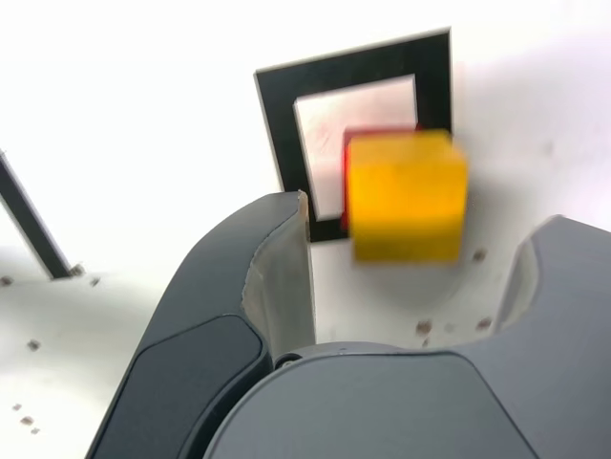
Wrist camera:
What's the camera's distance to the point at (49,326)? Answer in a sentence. In camera coordinates, the point at (49,326) has a depth of 30.0 cm.
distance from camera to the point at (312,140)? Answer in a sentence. In this image, the depth of the point at (312,140) is roughly 20.5 cm.
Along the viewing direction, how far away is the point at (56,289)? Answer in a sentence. In this image, the depth of the point at (56,289) is roughly 28.0 cm.
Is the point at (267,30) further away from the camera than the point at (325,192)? Nope.
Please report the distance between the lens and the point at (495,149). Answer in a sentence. Seen from the camera, the point at (495,149) lies at a depth of 19.7 cm.
